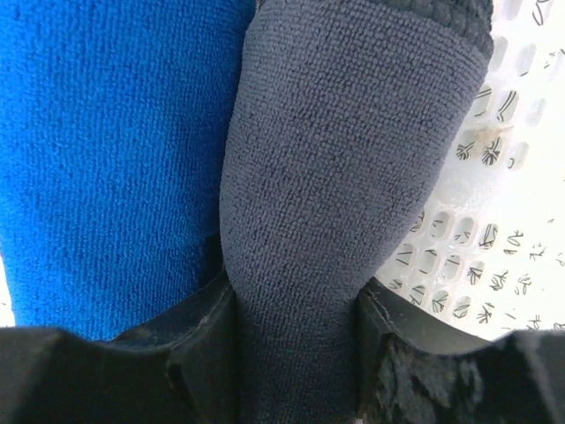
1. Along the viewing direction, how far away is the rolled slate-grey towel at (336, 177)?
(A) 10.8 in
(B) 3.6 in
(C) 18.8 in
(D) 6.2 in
B
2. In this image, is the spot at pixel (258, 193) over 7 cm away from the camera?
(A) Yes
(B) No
A
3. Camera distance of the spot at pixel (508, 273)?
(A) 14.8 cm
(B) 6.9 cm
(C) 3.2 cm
A
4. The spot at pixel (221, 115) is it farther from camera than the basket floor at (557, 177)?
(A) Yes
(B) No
B
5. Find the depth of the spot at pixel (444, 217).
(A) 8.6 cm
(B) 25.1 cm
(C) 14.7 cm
C
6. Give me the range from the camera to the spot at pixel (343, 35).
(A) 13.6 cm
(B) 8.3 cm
B
